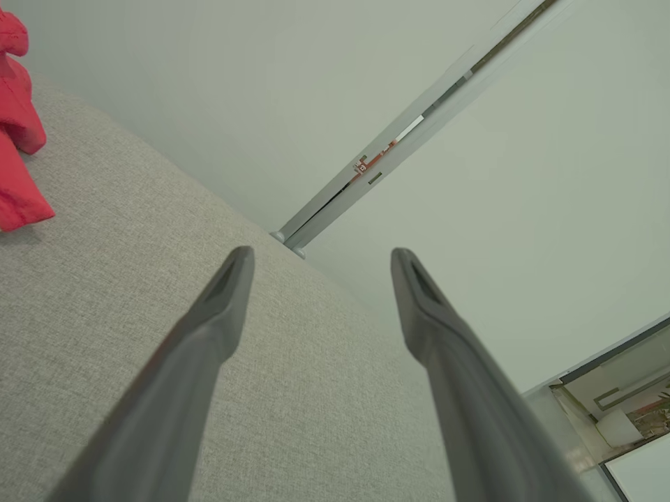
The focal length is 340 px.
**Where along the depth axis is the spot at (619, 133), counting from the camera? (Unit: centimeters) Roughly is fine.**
73 cm

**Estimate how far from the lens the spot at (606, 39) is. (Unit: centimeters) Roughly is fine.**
63 cm

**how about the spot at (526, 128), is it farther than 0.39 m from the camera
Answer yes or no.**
yes

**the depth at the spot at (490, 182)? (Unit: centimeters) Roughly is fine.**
76 cm

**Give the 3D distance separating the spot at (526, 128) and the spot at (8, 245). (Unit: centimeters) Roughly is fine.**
82 cm

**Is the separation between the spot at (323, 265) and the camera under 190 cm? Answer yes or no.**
yes

